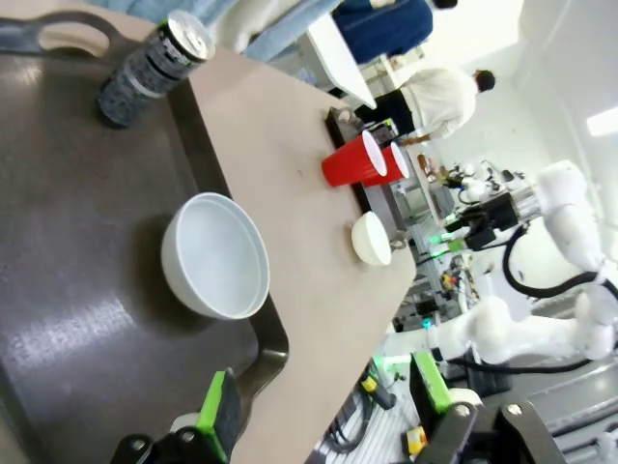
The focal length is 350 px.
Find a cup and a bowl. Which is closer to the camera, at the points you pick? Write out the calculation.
Cup: at (357, 161), depth ≈ 64.8 cm
Bowl: at (213, 250), depth ≈ 33.6 cm
Comparison: 33.6 < 64.8
Closer: bowl
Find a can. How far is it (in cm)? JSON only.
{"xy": [179, 45], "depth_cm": 21.6}
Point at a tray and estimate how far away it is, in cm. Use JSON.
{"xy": [106, 358], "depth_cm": 21.4}
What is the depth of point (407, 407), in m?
1.102
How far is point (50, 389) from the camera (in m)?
0.168
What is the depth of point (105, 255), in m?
0.242
